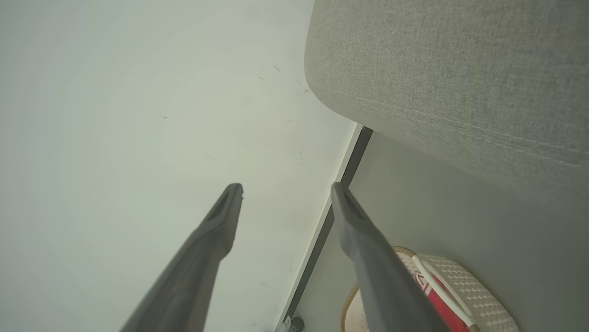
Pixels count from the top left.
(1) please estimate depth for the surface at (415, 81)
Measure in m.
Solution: The depth is 0.183 metres.
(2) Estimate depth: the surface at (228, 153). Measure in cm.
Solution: About 64.9 centimetres.
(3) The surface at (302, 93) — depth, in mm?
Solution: The camera is 611 millimetres from the surface at (302, 93).
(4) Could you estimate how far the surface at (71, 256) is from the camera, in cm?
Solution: The surface at (71, 256) sits about 68.7 centimetres away.
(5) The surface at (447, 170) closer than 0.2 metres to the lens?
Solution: no
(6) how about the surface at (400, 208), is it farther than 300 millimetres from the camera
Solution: yes
